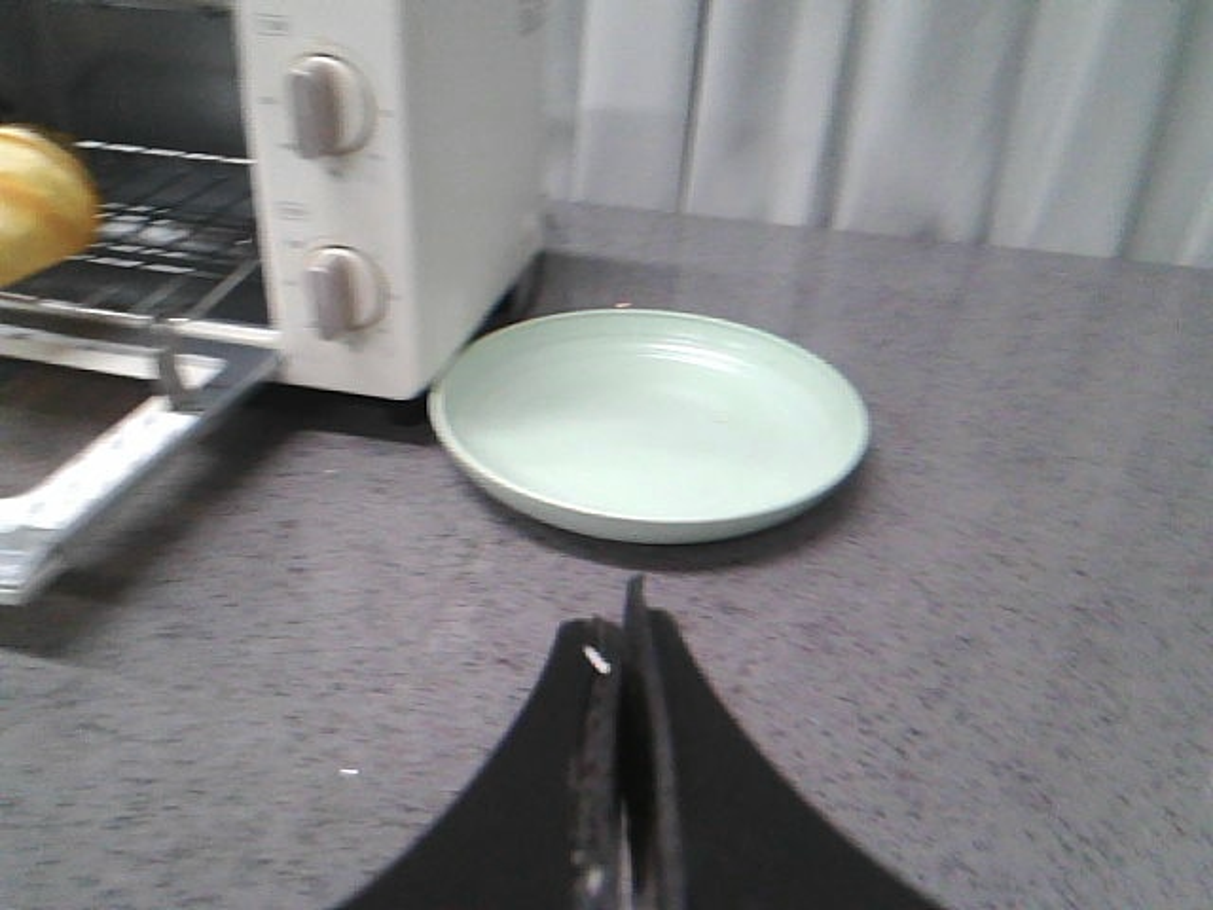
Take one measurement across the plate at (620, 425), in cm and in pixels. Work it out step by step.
Real span ≈ 18.9 cm
Edge pixels: (434, 426), (867, 426)
Span in pixels = 867 − 434 = 433 px
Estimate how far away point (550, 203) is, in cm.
75.8
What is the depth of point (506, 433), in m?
0.436
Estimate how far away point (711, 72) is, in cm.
69.4
